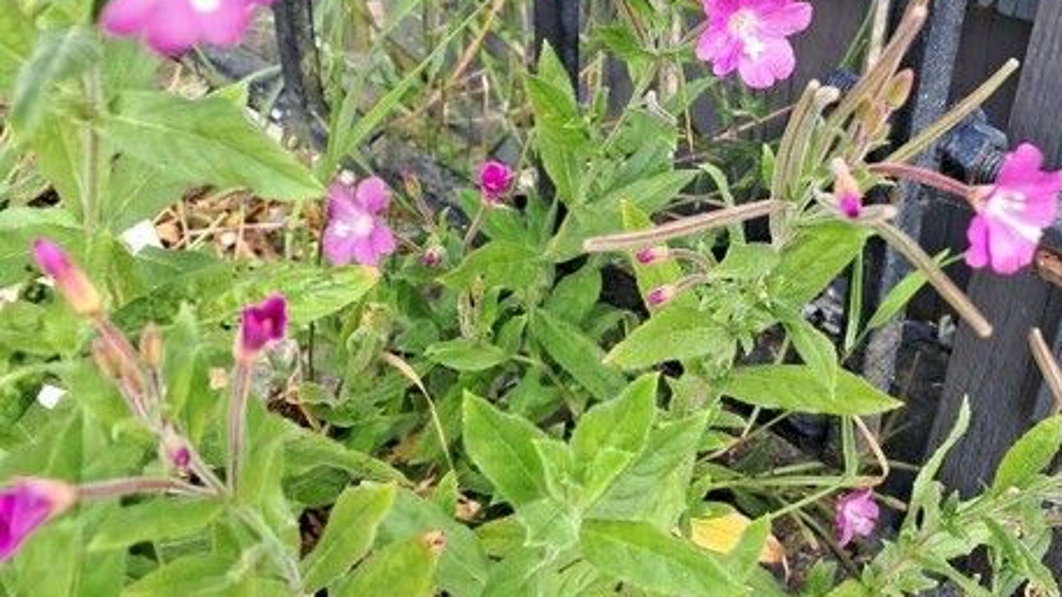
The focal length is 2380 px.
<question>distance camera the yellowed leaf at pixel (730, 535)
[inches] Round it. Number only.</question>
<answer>30</answer>
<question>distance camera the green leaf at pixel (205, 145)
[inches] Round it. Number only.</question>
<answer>21</answer>
